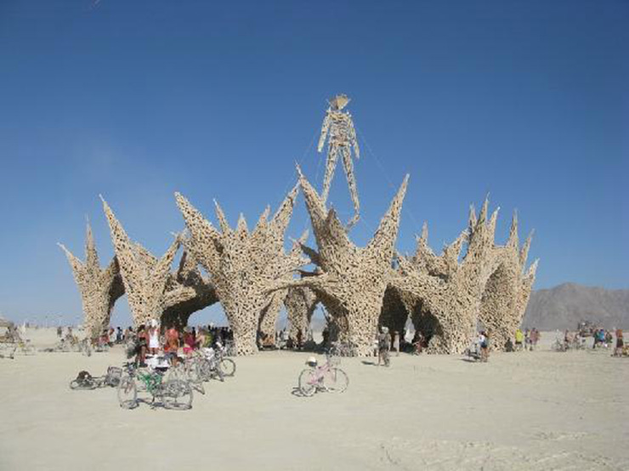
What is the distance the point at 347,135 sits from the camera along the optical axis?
83.0ft

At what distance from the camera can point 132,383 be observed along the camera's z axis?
8062 millimetres

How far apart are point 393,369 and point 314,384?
455 centimetres

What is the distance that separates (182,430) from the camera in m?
6.34

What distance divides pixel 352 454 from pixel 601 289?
213ft

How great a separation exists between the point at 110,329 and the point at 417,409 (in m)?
18.1

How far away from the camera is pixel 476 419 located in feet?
23.4

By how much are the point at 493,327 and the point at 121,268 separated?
12.7 m

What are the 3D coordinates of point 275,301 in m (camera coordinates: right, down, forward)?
(-1.48, 2.53, 22.20)

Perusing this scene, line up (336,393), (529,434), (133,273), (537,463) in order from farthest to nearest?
(133,273) → (336,393) → (529,434) → (537,463)

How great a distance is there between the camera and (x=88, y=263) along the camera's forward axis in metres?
20.5

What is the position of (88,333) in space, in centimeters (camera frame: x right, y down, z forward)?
(-799, 348, 2050)

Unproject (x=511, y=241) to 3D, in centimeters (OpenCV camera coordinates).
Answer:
(669, 19, 1967)

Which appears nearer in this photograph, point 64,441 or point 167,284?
point 64,441

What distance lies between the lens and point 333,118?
82.0ft

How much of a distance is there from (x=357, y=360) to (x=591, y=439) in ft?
31.1

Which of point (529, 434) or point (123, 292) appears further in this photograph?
point (123, 292)

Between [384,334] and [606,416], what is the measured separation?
6.87 metres

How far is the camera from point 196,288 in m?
20.3

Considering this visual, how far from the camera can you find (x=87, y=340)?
17844mm

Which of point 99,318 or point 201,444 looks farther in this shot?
point 99,318

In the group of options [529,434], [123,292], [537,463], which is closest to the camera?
[537,463]

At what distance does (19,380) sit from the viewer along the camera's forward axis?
35.0 feet
